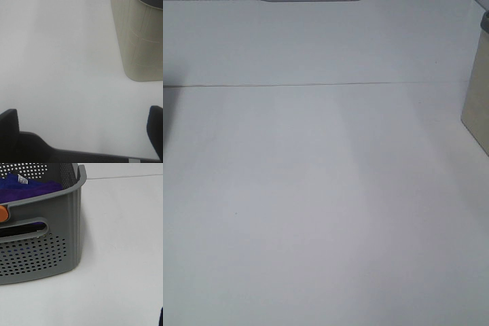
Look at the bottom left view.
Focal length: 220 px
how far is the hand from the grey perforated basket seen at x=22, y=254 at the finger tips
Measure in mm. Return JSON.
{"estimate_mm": 267}
